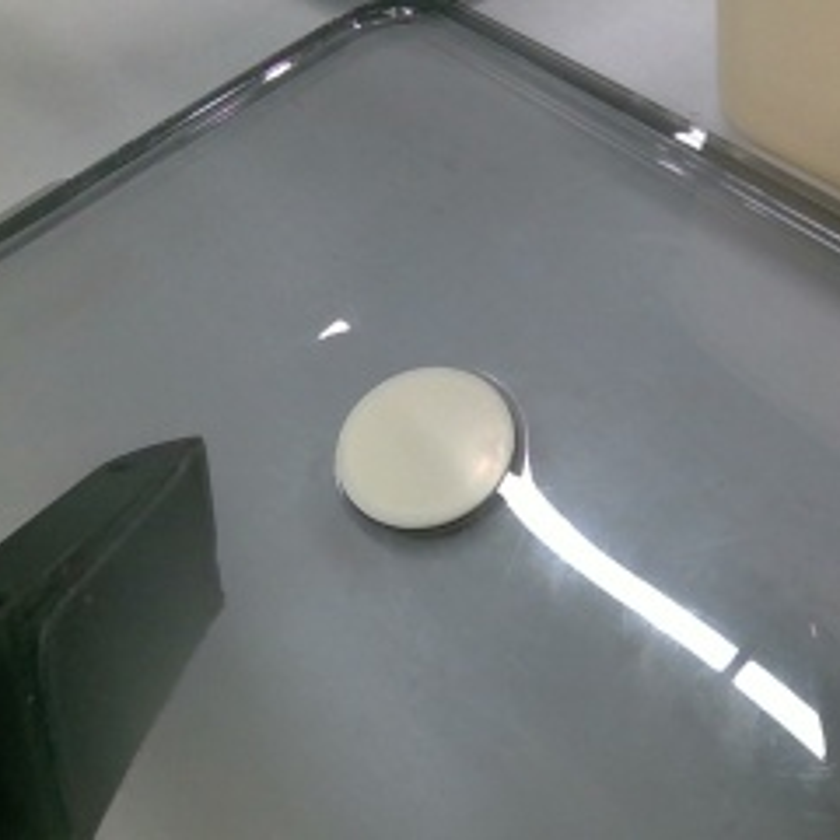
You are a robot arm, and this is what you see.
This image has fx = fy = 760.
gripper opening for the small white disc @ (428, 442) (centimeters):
3.5
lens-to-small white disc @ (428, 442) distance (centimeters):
14.7
